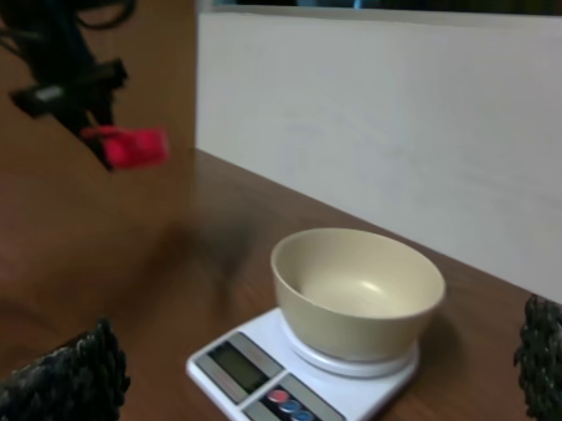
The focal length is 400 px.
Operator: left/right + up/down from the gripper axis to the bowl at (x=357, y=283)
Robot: Right by 5.2cm / down by 20.1cm.
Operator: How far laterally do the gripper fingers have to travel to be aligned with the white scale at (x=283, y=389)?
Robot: Left by 2.5cm.
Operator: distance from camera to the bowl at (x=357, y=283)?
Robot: Approx. 46.5cm.
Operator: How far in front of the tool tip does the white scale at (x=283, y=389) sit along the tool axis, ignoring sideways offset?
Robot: Approx. 17.9cm.
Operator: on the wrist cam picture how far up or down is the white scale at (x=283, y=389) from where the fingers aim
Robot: Down by 21.6cm.
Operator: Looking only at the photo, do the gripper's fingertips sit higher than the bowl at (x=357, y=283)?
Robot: No.
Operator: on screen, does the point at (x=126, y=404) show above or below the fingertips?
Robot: Below.
